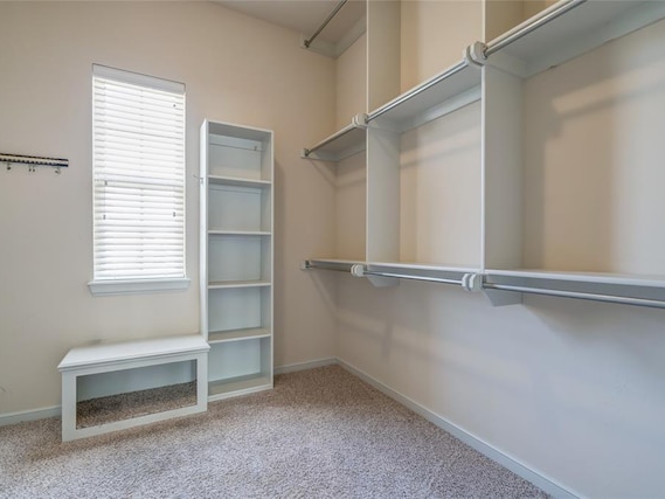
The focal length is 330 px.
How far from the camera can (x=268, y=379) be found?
8.98 feet

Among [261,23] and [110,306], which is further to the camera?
[261,23]

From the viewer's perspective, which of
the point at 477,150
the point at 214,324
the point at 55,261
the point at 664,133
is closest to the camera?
the point at 664,133

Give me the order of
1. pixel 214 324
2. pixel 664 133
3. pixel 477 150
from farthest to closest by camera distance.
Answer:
pixel 214 324 > pixel 477 150 > pixel 664 133

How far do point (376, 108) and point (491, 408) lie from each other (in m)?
2.01

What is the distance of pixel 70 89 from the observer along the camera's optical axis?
230 cm

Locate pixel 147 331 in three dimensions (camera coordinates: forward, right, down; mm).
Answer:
(2534, -1395, 618)

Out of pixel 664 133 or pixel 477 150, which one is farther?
pixel 477 150

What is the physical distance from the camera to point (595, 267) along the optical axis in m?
1.35

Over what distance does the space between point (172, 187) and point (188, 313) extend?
101cm

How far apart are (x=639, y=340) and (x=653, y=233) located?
1.33ft

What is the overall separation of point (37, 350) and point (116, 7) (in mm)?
2449

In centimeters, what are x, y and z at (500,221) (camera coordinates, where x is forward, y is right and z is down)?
(152, 78, -13)

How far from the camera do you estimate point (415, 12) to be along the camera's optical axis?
7.54 feet

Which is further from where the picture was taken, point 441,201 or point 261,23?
point 261,23

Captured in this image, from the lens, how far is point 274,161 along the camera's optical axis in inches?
112

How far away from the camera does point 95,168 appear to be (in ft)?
7.81

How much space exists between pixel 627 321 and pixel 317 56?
3187 mm

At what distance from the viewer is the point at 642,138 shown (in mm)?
1217

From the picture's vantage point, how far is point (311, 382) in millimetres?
2812

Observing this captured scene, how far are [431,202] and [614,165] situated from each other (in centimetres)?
99

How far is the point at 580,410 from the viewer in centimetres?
140

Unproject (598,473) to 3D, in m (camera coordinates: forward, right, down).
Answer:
(1.34, 1.10, 0.92)
